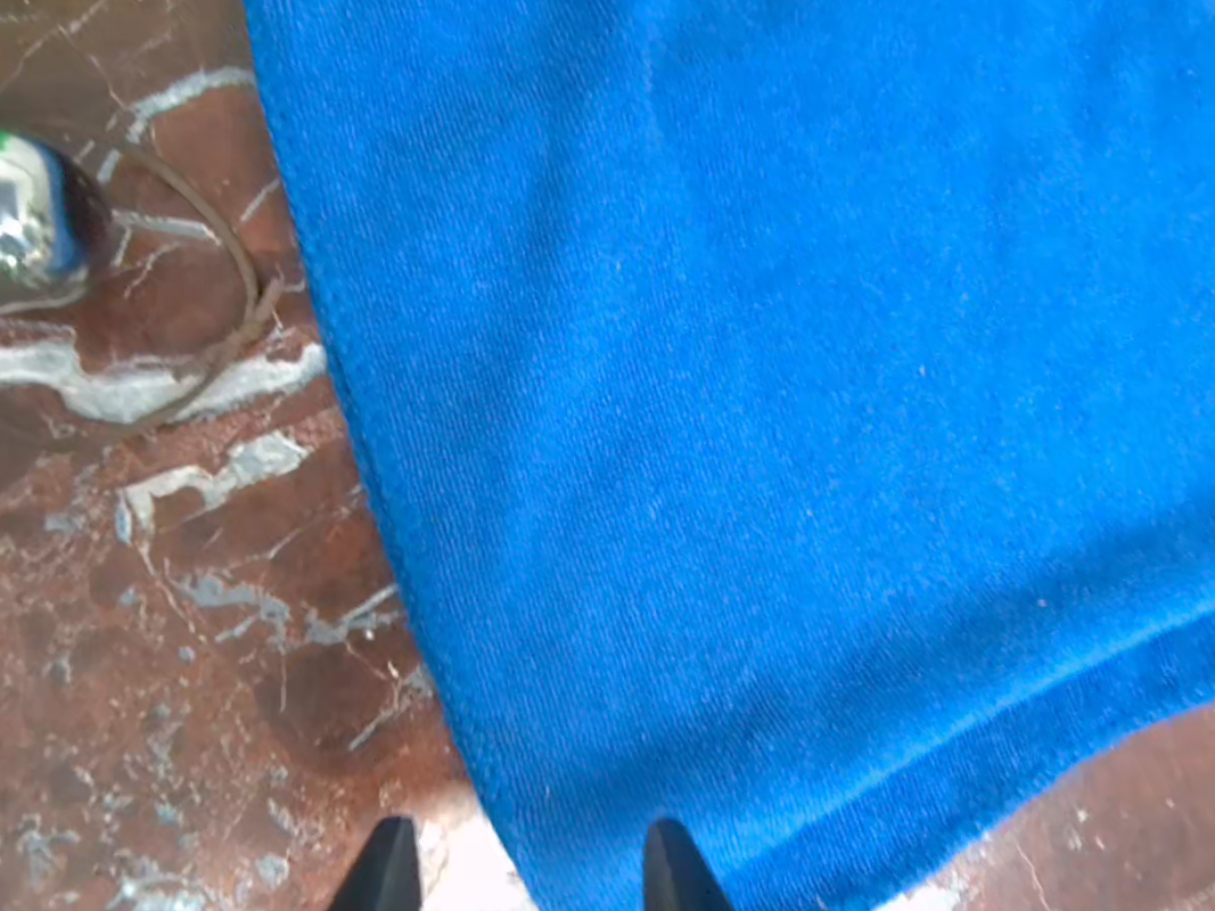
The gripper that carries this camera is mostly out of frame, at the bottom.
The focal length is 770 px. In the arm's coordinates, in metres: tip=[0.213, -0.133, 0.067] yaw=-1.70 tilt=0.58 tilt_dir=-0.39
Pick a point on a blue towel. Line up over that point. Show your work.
Blue towel: at (920, 152)
Where the gripper would land: (482, 744)
Error right in the image ≈ 0.093 m
Error up in the image ≈ 0.111 m
Image right, in the arm's axes = (cos(yaw), sin(yaw)) = (cos(-1.70), sin(-1.70)) = (-0.129, -0.992)
Image up, in the arm's axes = (-sin(yaw), cos(yaw)) = (0.992, -0.129)
Move = error right · image right + error up · image up = 0.093 · (-0.129, -0.992) + 0.111 · (0.992, -0.129) = (0.098, -0.107) m
New position = tip + move = (0.213, -0.133) + (0.098, -0.107) = (0.311, -0.240) m
Distance to move = √(0.098² + (-0.107)²) = 0.145 m
Already lined up (within 0.02 m)? 0.145 ≥ 0.02, so no
